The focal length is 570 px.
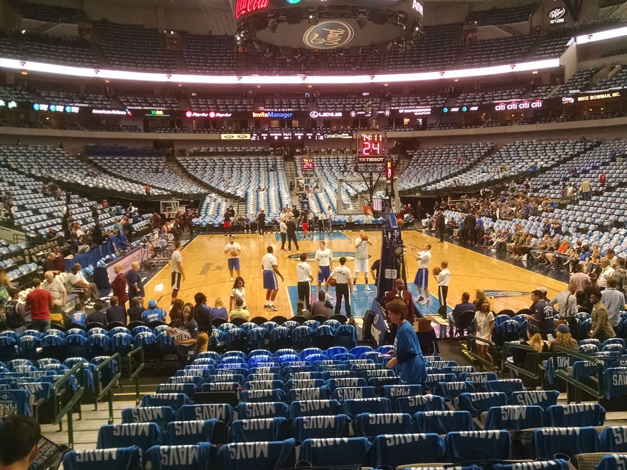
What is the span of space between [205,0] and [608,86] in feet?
108

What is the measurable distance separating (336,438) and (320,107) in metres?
46.5

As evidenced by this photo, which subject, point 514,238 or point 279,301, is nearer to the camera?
point 279,301

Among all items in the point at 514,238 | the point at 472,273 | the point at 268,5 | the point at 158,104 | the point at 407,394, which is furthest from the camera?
the point at 158,104

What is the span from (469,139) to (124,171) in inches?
1141

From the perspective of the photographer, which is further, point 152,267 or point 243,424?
point 152,267

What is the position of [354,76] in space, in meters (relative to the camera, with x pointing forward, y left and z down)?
(48.91, -3.51, -13.71)

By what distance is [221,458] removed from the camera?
13.1 feet

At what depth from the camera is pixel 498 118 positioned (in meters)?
47.4

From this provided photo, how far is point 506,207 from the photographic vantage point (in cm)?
2924

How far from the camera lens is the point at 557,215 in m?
25.5

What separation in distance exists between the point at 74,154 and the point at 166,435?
4300cm

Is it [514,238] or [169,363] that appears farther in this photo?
[514,238]

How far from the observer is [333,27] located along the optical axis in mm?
15096

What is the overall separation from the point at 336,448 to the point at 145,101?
46.9m

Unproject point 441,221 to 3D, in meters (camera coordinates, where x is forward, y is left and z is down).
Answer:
(26.78, -6.03, -0.63)

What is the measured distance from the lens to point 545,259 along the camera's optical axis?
20.3 meters

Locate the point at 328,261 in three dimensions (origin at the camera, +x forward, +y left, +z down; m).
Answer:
(15.48, -0.40, 0.73)

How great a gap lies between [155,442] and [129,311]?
7.25m

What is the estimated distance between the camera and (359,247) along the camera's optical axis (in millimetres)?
14967

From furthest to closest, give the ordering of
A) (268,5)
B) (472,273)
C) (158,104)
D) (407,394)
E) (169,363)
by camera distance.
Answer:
(158,104) > (472,273) > (268,5) > (169,363) > (407,394)

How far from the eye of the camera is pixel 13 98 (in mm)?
39744

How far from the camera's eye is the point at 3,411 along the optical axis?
5.62m
